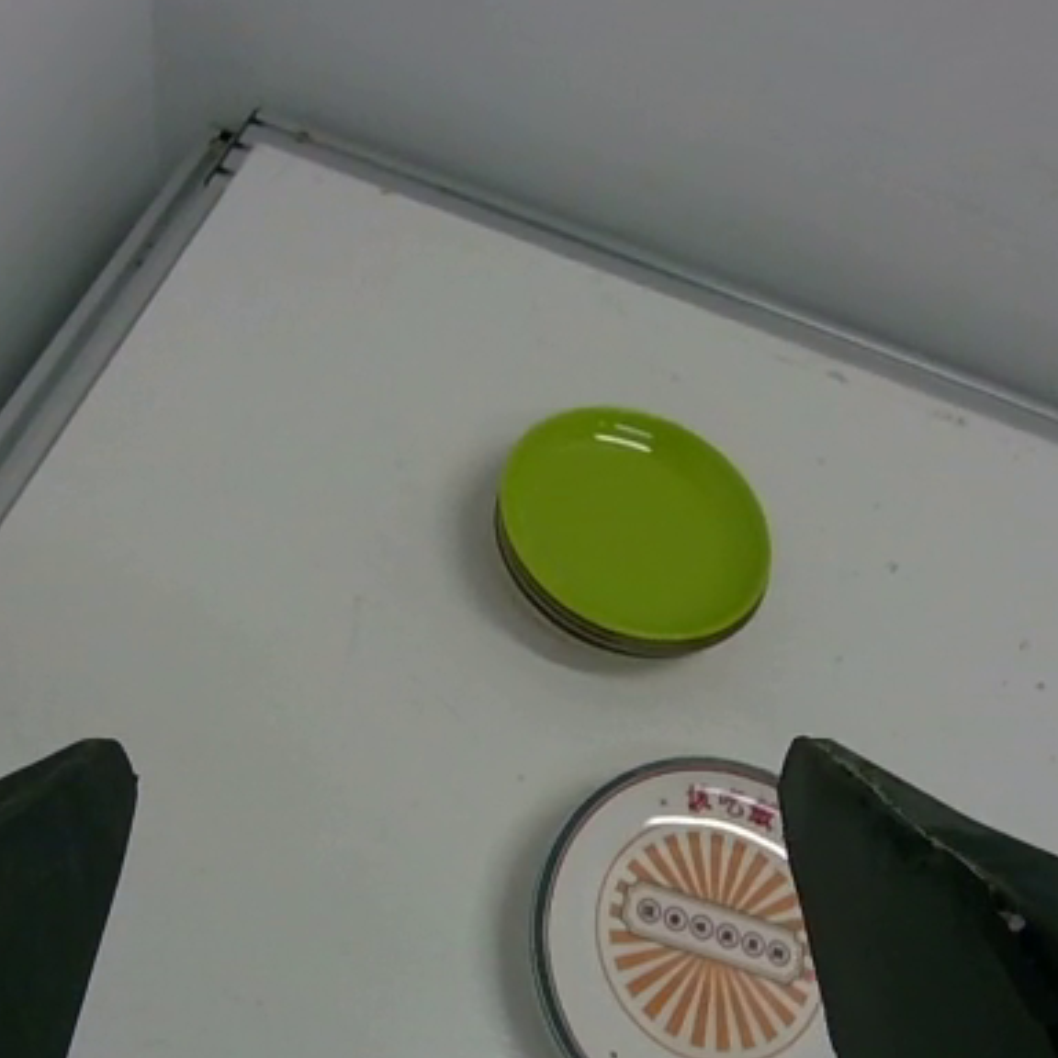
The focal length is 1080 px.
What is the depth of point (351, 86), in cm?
72.6
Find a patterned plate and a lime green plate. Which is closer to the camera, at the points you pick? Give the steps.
Patterned plate: at (692, 946), depth ≈ 48.7 cm
Lime green plate: at (635, 513), depth ≈ 58.1 cm
Comparison: 48.7 < 58.1
Closer: patterned plate
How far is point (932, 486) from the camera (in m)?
0.672
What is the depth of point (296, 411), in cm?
59.8
